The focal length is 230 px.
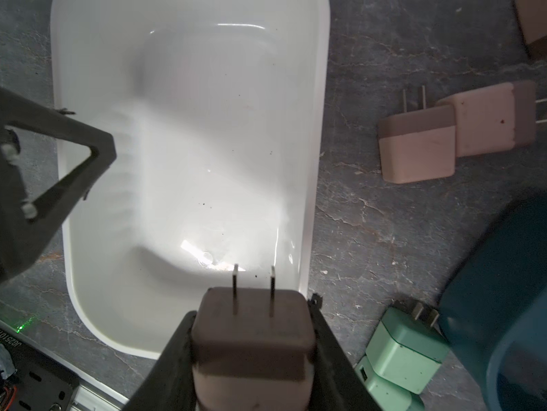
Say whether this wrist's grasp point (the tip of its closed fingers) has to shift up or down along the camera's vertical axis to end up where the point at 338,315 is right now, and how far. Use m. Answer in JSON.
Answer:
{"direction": "down", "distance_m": 0.043}

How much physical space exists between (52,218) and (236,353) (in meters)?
0.098

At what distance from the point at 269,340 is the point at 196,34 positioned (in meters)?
0.212

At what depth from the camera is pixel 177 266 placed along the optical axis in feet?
0.684

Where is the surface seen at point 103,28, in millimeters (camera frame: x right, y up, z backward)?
(-132, 128, -163)

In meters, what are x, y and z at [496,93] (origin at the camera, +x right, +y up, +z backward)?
(0.149, 0.071, -0.171)

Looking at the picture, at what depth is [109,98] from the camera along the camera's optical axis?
0.169 m

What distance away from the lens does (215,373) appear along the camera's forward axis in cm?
7.4

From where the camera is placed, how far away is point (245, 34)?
0.603 ft

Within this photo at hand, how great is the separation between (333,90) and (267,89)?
0.054 m

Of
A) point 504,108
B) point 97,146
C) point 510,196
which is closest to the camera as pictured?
point 97,146

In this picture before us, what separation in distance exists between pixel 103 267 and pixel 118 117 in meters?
0.118

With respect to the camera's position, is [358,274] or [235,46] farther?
[358,274]

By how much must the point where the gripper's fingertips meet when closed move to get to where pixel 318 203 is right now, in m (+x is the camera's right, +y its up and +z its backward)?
(0.047, 0.051, -0.108)

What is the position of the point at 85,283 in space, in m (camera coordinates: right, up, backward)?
(-0.145, -0.056, -0.163)

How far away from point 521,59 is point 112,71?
313 millimetres

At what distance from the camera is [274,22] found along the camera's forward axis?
183 mm

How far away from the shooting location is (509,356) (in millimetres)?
219

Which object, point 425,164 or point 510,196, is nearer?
point 425,164

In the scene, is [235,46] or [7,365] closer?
[235,46]

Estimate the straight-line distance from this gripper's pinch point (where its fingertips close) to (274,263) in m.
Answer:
0.115

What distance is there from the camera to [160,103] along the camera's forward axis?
0.621ft

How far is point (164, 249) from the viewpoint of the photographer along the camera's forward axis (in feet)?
0.683

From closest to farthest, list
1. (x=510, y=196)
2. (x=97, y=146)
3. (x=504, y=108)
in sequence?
(x=97, y=146)
(x=504, y=108)
(x=510, y=196)

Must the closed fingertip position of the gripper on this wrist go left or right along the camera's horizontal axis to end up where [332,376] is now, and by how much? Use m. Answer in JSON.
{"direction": "right", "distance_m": 0.027}

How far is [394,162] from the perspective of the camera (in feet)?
0.584

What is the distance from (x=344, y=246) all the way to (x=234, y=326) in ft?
0.493
